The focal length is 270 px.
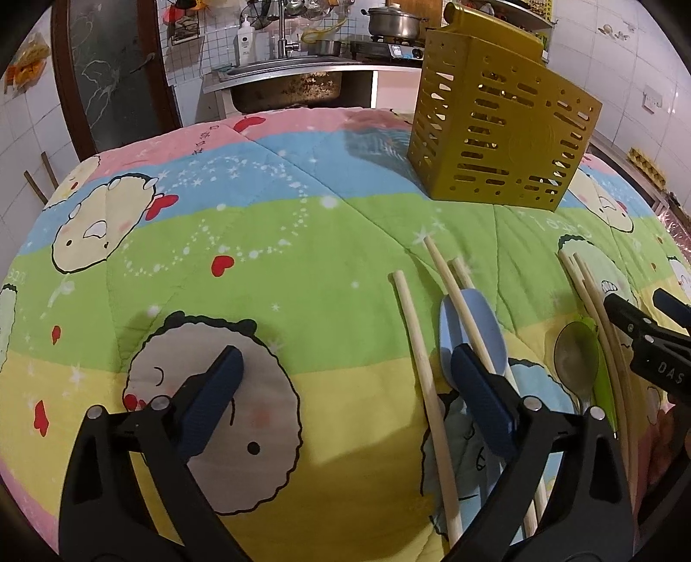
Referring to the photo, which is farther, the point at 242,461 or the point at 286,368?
the point at 286,368

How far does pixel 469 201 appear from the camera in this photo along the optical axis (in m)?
0.197

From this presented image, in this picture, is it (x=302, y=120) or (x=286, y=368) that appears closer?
(x=286, y=368)

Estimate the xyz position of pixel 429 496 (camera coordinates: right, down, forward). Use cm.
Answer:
(3.4, 8.8, 7.6)

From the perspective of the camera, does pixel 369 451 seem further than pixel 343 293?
No

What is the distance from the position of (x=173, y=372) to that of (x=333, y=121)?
0.284 m

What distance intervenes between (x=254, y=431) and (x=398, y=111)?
36.2 centimetres

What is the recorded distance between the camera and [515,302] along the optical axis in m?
0.133

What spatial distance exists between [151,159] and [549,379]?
41.1 centimetres

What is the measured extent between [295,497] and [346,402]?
4.7 cm

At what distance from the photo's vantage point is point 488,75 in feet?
0.373

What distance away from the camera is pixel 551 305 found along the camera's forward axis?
0.130 m

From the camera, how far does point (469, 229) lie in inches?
6.68

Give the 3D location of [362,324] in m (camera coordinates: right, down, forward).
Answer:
(0.008, 0.023, 0.125)

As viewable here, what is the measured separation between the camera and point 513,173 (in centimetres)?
17.4

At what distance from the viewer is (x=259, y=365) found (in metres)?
0.110

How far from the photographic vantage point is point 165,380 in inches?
3.91
